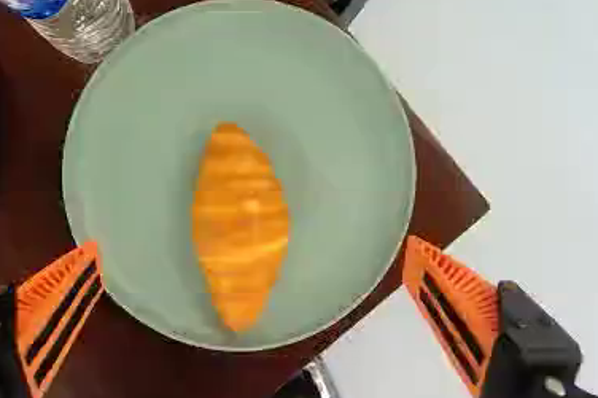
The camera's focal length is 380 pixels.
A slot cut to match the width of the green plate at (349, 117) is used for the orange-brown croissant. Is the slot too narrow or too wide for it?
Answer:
too wide
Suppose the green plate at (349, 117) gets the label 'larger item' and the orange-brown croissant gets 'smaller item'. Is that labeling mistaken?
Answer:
no
